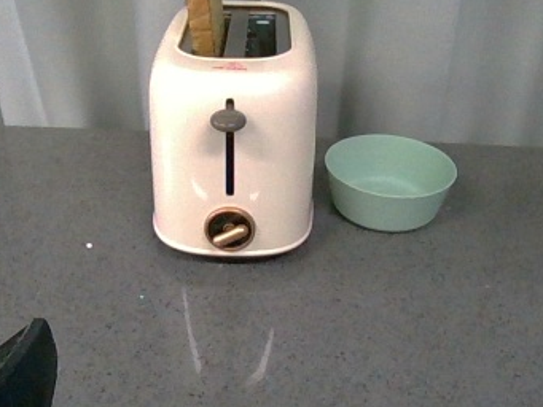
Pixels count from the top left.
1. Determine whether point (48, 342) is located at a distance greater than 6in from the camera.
No
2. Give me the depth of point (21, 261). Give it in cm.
I'd say 52.3cm.
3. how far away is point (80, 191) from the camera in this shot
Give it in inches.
24.7in or so.
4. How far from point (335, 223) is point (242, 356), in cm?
19.4cm or so.
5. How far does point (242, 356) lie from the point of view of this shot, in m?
Looks like 0.437m.
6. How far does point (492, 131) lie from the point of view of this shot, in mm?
About 757mm.
